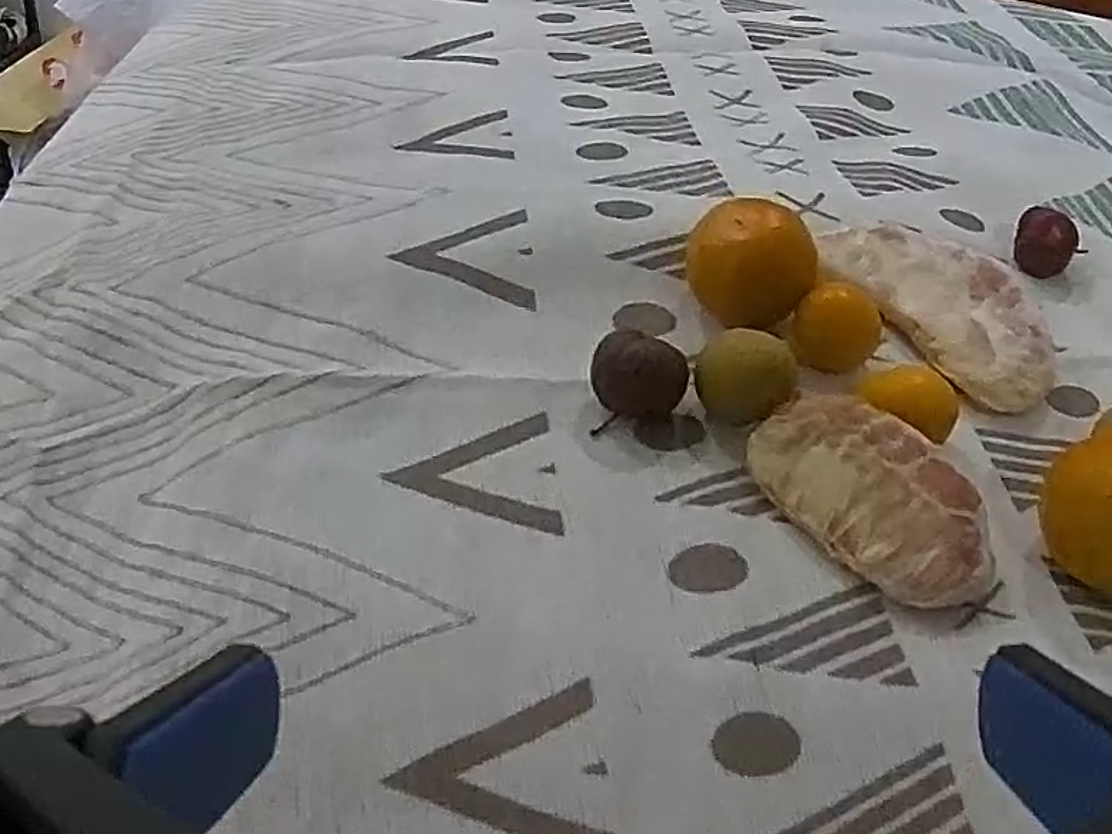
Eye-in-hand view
A mislabeled point sits on the dark red fruit seen at (1045, 249) although it was supposed to mark the big orange seen at (752, 256). Is the mistake an offset to the right or left?
A) left
B) right

B) right

Which way, right or left, would the dark red fruit seen at (1045, 249) travel in the picture if someone kicked it straight away from the dark wrinkled fruit seen at (641, 379)?
A) right
B) left

A) right

